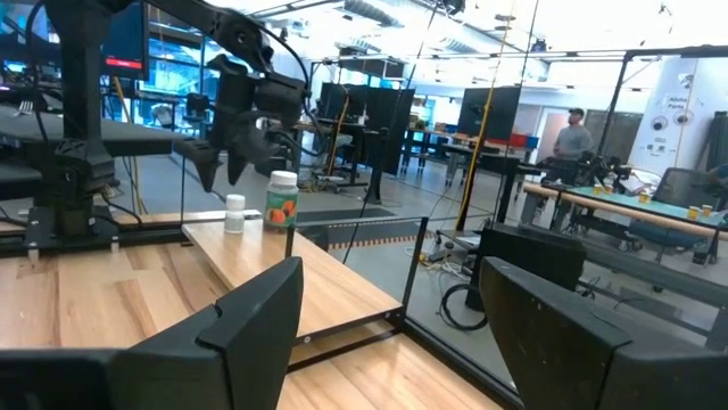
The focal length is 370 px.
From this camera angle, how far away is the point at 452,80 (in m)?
4.590

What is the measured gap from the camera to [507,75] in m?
4.328

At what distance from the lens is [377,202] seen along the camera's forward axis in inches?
167.20

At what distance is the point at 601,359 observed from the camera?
0.200ft

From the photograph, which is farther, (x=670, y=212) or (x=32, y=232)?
(x=670, y=212)

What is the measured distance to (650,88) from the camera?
3581mm

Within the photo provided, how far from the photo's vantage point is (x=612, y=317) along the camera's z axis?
0.068 meters

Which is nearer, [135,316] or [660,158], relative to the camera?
[135,316]

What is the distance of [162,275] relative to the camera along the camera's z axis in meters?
0.590

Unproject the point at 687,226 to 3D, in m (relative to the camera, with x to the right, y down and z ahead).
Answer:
(1.743, 0.099, 1.950)

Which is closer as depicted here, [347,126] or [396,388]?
[396,388]

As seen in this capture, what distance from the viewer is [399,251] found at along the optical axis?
307.2 cm

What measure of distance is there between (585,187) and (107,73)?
2.843 meters

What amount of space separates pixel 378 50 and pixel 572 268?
12.446ft

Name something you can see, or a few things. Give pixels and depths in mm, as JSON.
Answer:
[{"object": "green-labelled bottle", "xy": [280, 199], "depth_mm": 708}]

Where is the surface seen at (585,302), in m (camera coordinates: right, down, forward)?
(0.046, 0.019, 0.075)

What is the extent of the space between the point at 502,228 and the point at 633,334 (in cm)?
237.6

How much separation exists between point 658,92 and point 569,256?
8.179ft
